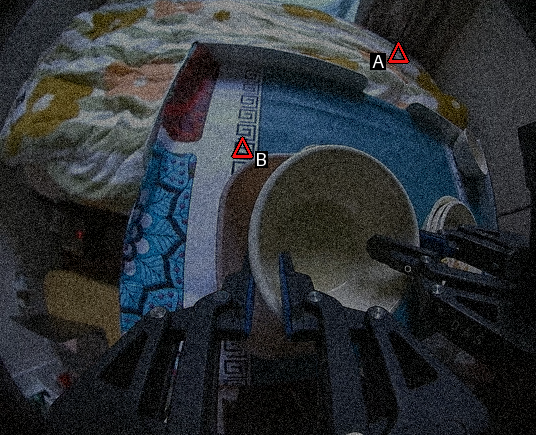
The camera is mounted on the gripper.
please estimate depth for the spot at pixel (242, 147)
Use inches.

Approx. 9.0 inches.

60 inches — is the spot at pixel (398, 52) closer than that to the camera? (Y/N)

Y.

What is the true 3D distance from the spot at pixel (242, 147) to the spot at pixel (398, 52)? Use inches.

Approx. 52.6 inches.

